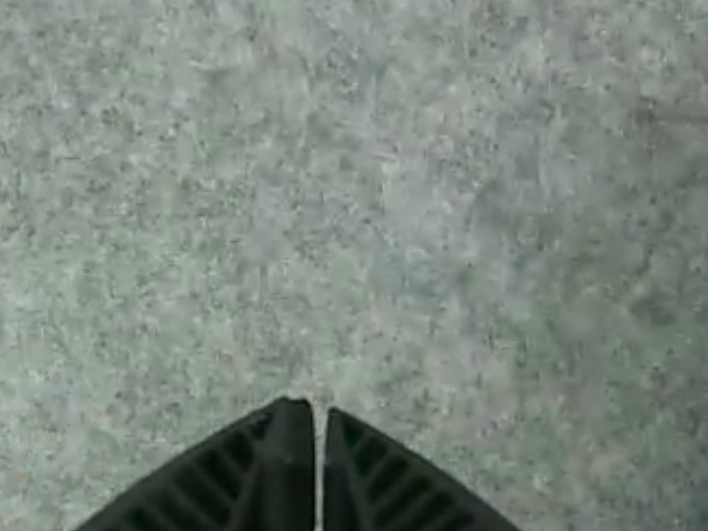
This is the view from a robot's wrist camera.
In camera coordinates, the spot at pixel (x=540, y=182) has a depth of 9.7 inches.
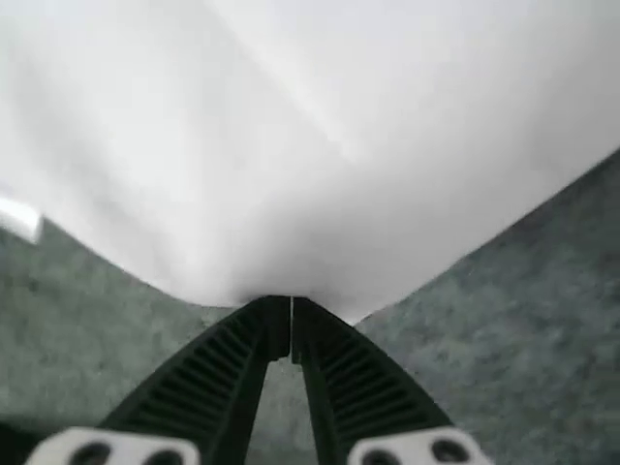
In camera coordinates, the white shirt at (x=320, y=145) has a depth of 4.4 inches.
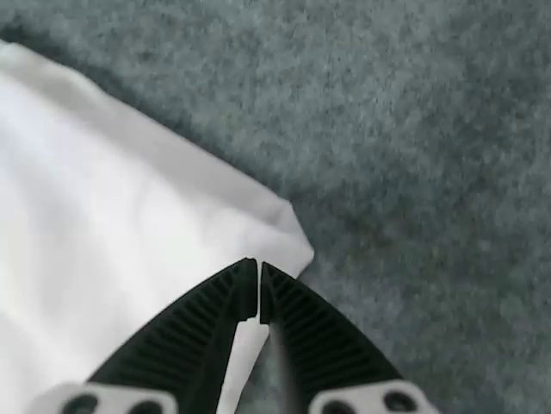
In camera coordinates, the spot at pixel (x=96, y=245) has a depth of 6.1 inches.
